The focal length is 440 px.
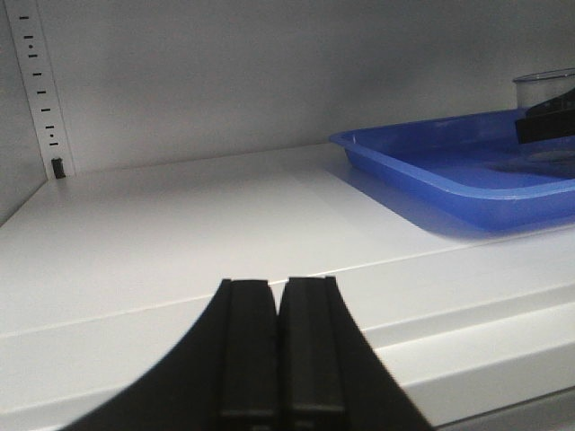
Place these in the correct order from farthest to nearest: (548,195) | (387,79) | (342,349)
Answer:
(387,79), (548,195), (342,349)

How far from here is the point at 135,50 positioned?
1.708 feet

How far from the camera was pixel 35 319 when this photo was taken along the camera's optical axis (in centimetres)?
22.6

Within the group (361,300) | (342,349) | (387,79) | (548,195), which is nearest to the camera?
(342,349)

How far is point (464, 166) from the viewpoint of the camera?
16.73 inches

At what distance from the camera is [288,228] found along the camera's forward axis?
316 mm

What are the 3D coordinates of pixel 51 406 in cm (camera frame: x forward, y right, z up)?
(16.6, -8.5, -7.9)

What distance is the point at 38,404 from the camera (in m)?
0.17

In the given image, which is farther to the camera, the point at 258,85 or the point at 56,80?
the point at 258,85

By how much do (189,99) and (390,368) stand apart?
0.44m

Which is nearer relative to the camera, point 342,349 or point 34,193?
point 342,349

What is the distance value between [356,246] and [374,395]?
0.683 feet

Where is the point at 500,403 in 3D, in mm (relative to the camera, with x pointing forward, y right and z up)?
(186, 93, -87)

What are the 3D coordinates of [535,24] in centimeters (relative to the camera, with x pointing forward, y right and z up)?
(64.3, 37.1, 24.7)

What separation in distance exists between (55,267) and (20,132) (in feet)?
0.81

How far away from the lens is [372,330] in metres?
0.20

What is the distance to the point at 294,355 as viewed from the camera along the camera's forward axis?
0.266 ft

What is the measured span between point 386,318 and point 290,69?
0.43 m

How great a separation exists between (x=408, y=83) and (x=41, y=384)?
570 mm

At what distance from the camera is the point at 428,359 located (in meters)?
0.18

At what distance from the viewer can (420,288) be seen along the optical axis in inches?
8.80

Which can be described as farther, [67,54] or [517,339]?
[67,54]

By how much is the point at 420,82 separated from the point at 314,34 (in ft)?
0.55
